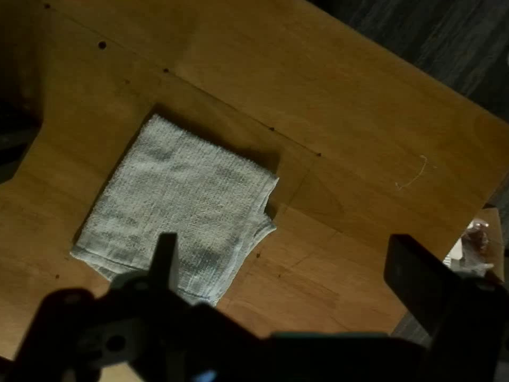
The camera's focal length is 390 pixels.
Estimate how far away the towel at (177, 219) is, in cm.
49.2
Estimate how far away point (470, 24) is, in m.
1.294
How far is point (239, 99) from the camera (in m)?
0.466
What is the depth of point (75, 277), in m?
0.522
